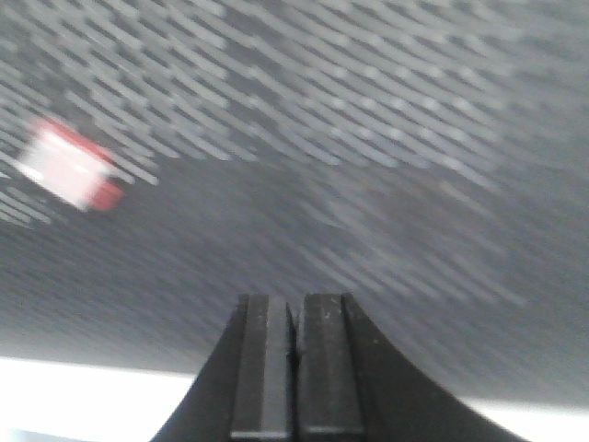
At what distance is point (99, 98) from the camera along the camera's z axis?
27.2 cm

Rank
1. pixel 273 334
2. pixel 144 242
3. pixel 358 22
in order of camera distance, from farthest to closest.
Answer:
pixel 144 242 → pixel 358 22 → pixel 273 334

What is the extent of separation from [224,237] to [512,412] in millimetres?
227

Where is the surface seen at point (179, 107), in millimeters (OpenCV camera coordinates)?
(-67, -58, 268)

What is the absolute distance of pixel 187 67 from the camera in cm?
26.0

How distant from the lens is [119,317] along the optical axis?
329 mm

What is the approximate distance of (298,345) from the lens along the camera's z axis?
9.2cm

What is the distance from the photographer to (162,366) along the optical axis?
34.1 cm

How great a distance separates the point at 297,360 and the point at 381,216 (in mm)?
196

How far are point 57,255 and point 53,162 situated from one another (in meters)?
0.07

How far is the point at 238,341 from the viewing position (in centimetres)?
9.2

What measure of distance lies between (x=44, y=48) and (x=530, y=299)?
327mm

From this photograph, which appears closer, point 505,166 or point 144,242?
point 505,166

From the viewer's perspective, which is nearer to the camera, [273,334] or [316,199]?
[273,334]

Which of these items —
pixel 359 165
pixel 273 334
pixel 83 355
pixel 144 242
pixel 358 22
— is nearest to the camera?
pixel 273 334

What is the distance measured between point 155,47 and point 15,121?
0.342 ft

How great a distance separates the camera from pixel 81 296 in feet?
1.07

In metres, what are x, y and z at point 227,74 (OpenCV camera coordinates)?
(-0.037, -0.075, 0.258)

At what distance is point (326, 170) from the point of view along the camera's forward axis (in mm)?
270

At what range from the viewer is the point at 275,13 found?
0.24 metres

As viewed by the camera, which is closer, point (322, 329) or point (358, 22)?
point (322, 329)

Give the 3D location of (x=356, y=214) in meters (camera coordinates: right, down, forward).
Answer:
(0.039, 0.005, 0.277)

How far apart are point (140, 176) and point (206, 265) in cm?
7.2
